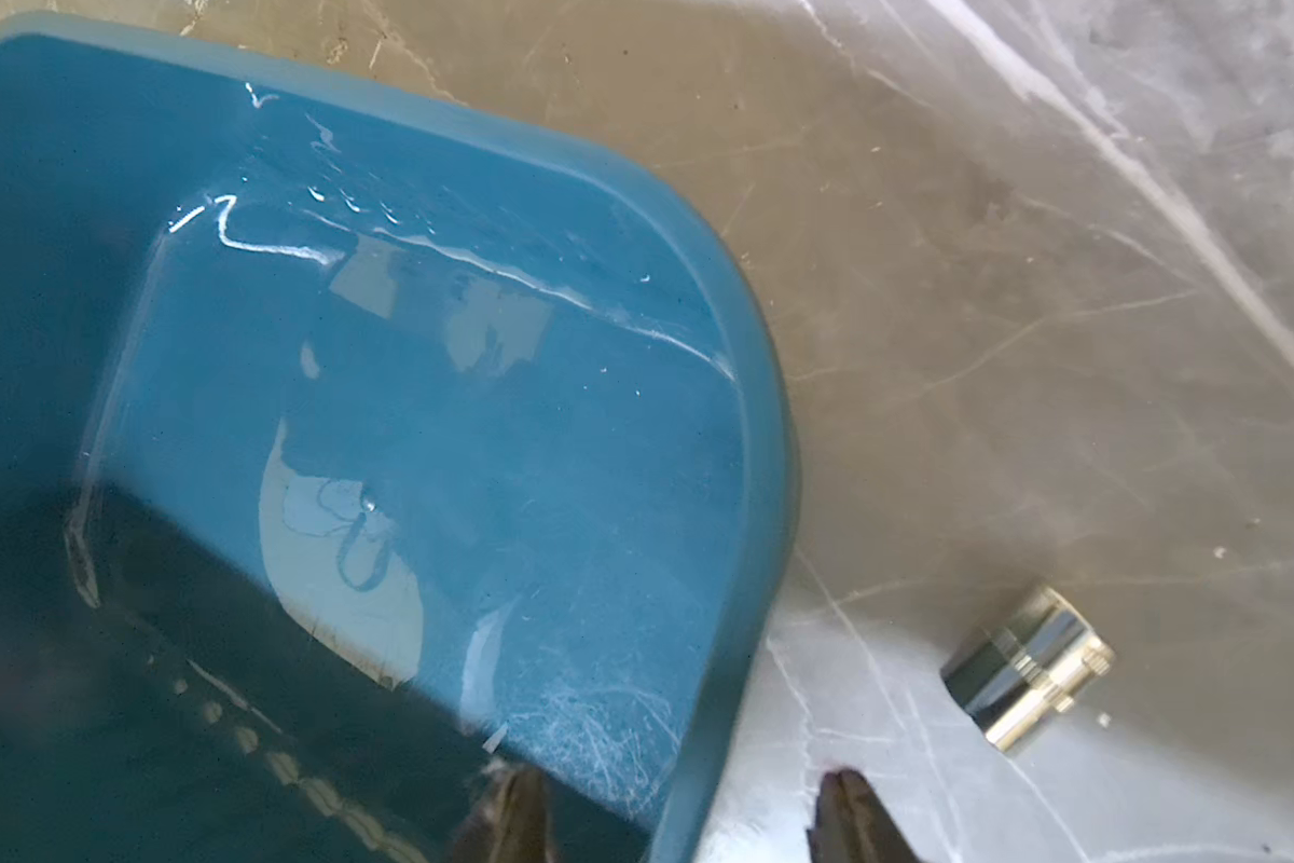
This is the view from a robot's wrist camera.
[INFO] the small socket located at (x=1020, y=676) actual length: 2.5 centimetres
